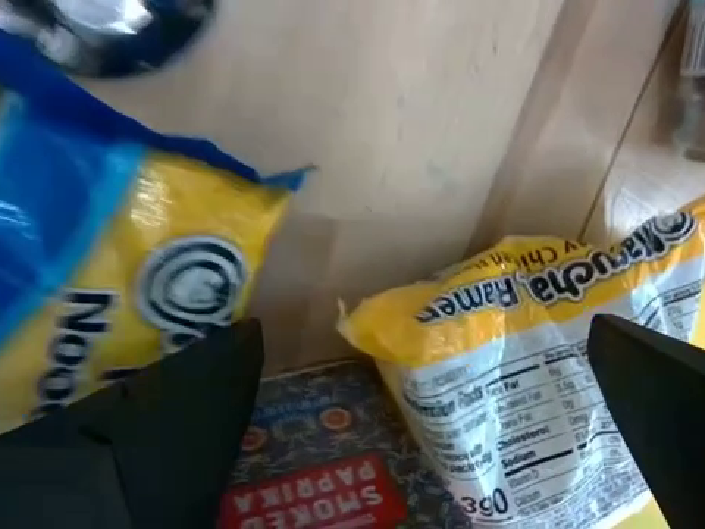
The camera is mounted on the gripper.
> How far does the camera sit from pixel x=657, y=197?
17.2 cm
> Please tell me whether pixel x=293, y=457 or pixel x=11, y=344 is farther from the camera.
Pixel x=293, y=457
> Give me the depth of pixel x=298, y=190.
12.8 cm
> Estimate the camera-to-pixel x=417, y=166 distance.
13.7 cm
